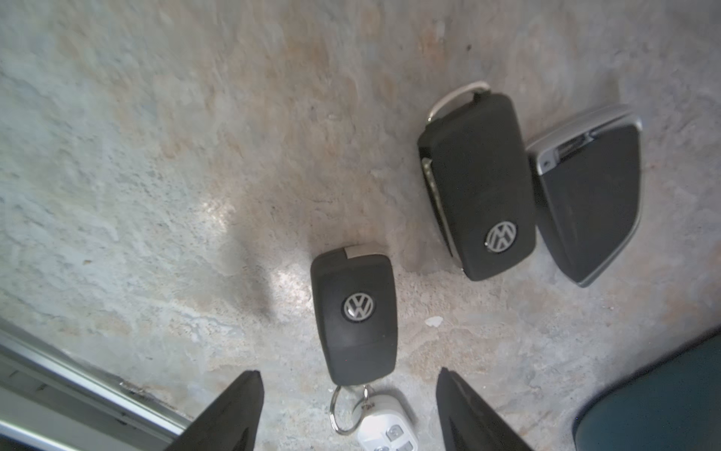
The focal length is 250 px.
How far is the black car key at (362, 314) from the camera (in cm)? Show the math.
Physical size: about 3.2 cm
Edges: (316, 320), (396, 310)
Apparent size = sqrt((396 - 316)^2 + (320 - 310)^2) = 81 px
Depth = focal length * physical size / apparent size = 250 * 3.2 / 81 = 9.9 cm
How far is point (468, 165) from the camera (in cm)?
8.3
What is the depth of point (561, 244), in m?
0.11
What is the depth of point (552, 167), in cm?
9.0
